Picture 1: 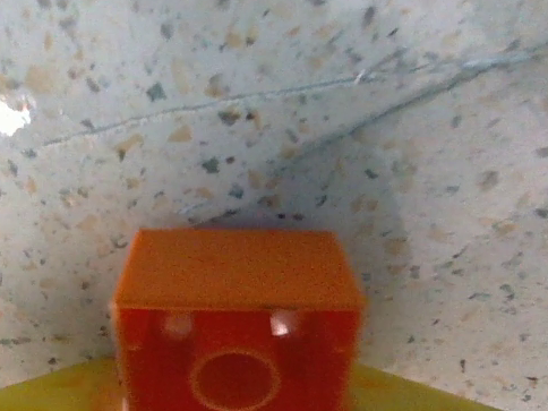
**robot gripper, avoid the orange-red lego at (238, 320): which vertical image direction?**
Down.

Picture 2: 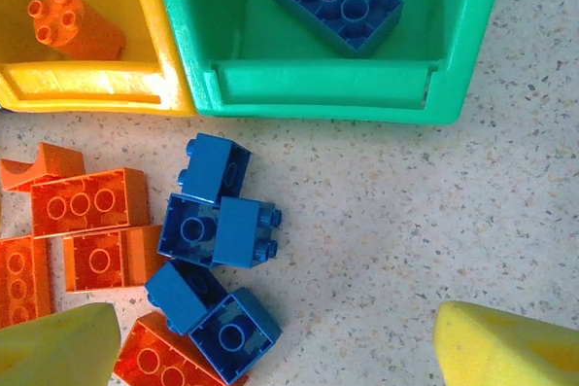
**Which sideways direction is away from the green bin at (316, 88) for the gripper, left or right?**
Left.

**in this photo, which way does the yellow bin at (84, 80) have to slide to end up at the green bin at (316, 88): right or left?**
Right.

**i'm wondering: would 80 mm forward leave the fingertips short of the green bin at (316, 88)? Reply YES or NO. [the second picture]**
YES.

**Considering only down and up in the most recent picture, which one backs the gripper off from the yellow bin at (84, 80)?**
Down.

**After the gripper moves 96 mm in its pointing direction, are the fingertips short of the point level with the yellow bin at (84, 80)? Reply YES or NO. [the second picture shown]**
YES.

